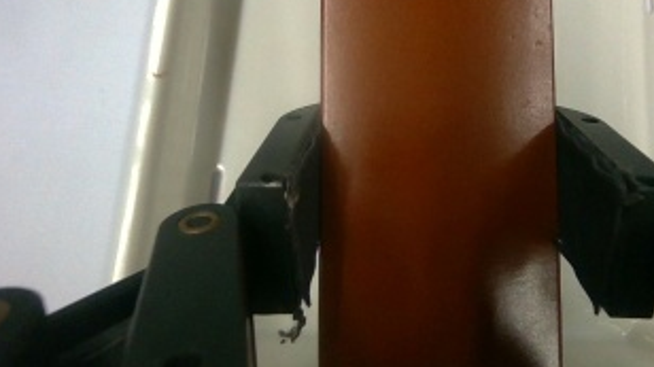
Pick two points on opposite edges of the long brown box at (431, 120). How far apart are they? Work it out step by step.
True size ≈ 4.5 cm
Opposite edges: (325, 120), (553, 120)
Size in pixels = 553 − 325 = 228 px
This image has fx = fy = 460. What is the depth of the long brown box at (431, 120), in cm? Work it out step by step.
Depth = focal length × true size / size in pixels = 460 × 4.5 / 228 = 9.1 cm
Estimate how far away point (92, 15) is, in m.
0.172
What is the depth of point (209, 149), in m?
0.167
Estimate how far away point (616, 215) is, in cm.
7.0
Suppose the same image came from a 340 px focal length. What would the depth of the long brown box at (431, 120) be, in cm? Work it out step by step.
Depth = focal length × true size / size in pixels = 340 × 4.5 / 228 = 6.7 cm
